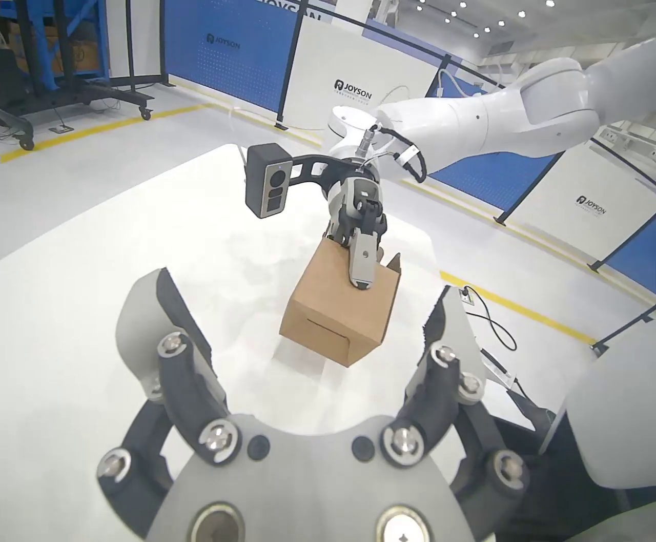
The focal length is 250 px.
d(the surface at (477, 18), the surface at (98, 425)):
635.2 cm
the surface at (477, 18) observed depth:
366.6 cm
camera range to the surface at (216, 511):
4.6 cm
